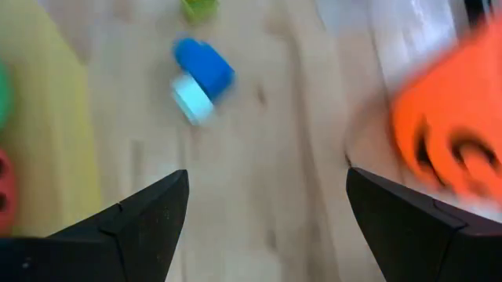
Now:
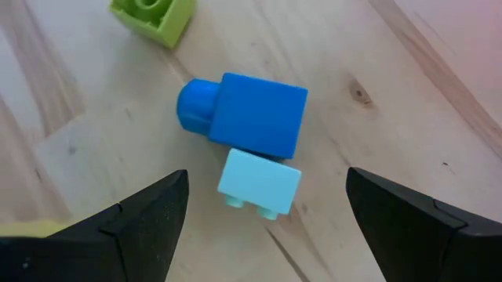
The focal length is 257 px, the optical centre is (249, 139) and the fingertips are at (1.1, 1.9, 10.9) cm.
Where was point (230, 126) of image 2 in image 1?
[193, 63]
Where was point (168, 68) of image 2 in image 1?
[184, 31]
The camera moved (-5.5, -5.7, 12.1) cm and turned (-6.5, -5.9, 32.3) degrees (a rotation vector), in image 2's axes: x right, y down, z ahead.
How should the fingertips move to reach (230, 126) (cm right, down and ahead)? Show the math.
Same point in image 1: (193, 63)
Lens distortion: small
Corrected for the turn = (193, 63) rotated by (6.5, 5.9, -32.3) degrees = (178, 69)
Parallax in y = 69 - 126 = -57 px
Pixels from centre = 69 - 139 = -70 px
Depth = (focal length · move down - pixels from centre · move ahead) / parallax = (257 · (-5.7) - (-70) · 12.1) / (-57) = (-1464.9 - (-847)) / (-57) = -617.9 / (-57) = 10.8 cm
Right of the camera = (x - centre x) · depth / focal length = (230 - 249) · 10.8 / 257 = -0.8 cm
Down from the camera = (y - centre y) · depth / focal length = (126 - 139) · 10.8 / 257 = -0.5 cm
From the fingertips = (right, down, depth) - fingertips = (-0.8, -0.5, 10.8) - (1.1, 1.9, 10.9) = (-1.9, -2.4, -0.1) cm
Would the fingertips close on that exact spot? no
